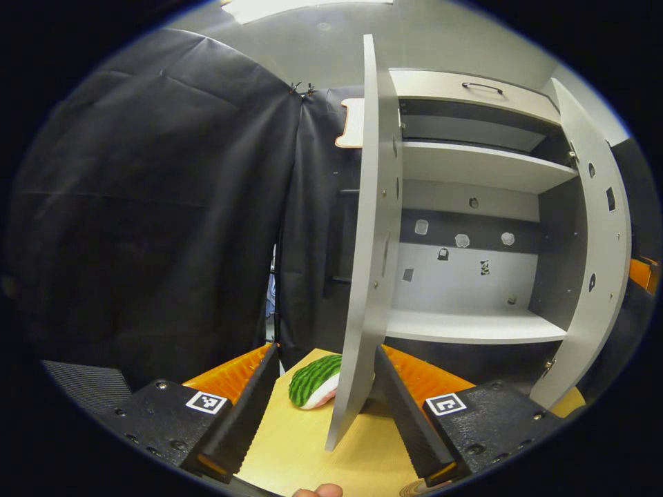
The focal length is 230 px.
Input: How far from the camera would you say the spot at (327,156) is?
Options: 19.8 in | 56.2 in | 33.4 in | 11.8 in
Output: 33.4 in
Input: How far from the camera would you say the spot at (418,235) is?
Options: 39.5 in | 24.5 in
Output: 24.5 in
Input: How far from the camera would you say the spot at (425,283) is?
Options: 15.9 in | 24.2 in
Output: 24.2 in
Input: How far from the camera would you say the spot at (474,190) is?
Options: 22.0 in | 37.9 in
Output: 22.0 in
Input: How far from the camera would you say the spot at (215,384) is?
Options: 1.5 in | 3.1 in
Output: 3.1 in
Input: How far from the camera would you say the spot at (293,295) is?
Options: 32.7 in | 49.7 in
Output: 32.7 in
